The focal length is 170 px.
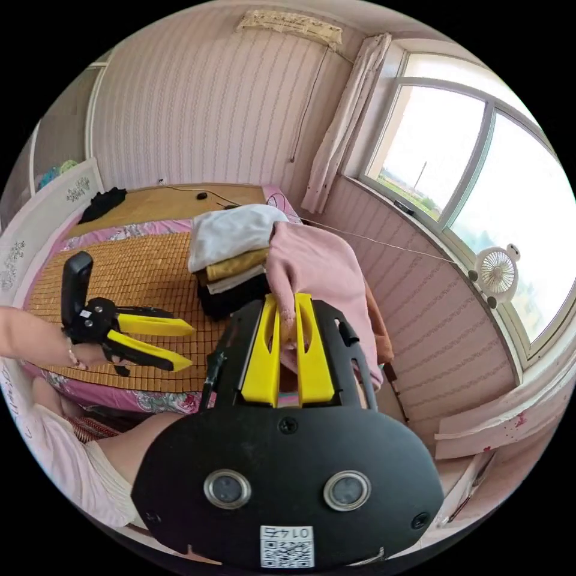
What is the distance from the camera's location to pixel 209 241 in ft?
1.493

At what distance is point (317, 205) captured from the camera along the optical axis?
1918 mm

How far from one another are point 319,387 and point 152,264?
1.085 m

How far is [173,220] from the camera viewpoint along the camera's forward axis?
104.7cm

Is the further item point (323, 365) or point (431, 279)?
point (431, 279)

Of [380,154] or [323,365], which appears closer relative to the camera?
[323,365]

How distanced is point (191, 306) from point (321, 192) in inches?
72.90

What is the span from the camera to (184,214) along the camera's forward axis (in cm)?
112.3

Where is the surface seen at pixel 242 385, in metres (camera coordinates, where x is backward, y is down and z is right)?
(-0.062, 0.037, -0.020)

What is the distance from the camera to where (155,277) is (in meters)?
0.730

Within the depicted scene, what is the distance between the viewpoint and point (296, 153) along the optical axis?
1.629m

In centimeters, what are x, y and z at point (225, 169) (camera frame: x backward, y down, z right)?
(-158.7, -146.1, -75.1)

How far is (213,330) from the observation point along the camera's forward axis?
66.1 centimetres

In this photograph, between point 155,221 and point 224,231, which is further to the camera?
point 155,221

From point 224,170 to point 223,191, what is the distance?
1.286 feet

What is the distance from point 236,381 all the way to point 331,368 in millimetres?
40

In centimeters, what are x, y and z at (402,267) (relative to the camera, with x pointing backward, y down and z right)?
(-100.4, -18.0, 78.0)

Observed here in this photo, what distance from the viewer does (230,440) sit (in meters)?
0.039

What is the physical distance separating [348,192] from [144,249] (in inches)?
72.08

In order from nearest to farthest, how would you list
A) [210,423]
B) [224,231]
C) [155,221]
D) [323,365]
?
[210,423] < [323,365] < [224,231] < [155,221]

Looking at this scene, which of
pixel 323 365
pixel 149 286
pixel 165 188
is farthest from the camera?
pixel 165 188

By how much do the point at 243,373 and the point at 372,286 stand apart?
1.425 m

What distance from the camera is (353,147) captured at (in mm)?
1256
